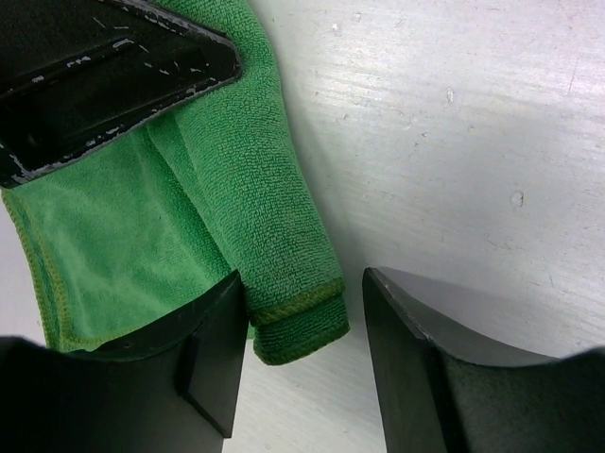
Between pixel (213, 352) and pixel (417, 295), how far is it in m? About 0.085 m
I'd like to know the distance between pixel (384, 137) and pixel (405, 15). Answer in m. About 0.041 m
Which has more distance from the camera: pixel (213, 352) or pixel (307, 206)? Pixel (307, 206)
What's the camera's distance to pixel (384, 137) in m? About 0.139 m
